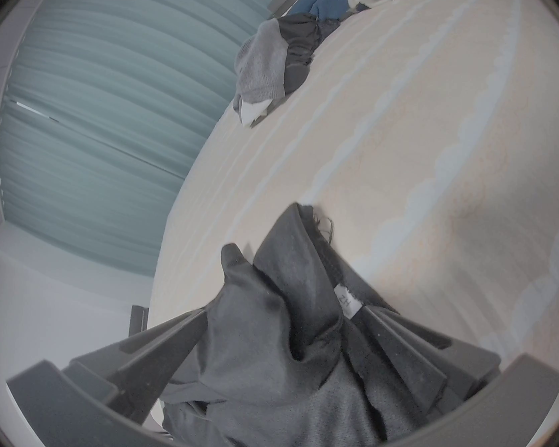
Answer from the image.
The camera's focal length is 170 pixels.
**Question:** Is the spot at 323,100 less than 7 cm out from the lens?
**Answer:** no

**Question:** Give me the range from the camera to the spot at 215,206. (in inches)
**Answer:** 13.5 in

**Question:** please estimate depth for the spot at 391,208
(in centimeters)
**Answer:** 9.2 cm

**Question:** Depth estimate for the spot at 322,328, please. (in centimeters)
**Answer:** 8.7 cm

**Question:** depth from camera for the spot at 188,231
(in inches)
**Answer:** 19.4 in

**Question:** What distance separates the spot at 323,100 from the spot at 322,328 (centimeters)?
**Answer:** 23.3 cm

